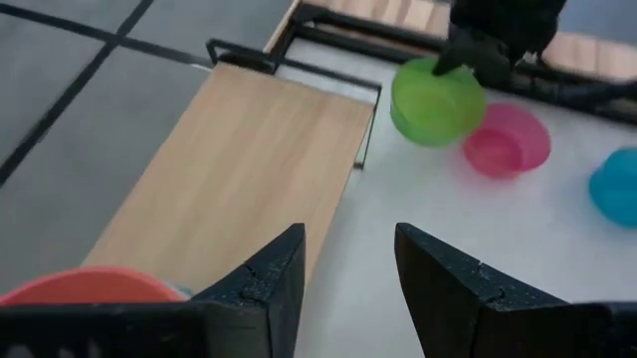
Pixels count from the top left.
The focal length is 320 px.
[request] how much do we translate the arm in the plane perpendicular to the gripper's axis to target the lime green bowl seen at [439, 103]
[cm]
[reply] right: 14.4 and up: 0.9
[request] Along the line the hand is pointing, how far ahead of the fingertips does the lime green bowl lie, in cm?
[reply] 33.6
